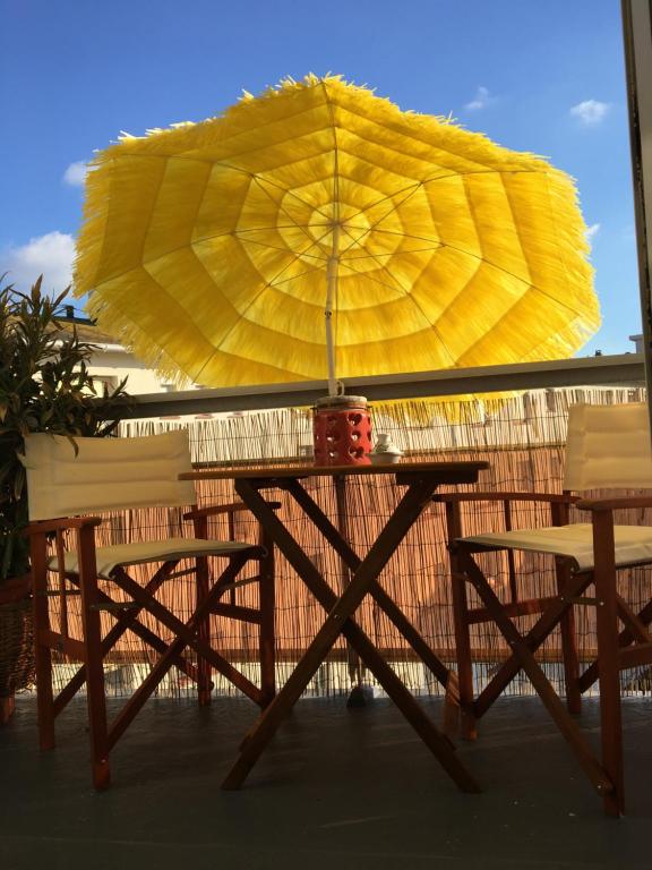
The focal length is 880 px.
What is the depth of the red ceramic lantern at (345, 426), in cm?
278.1
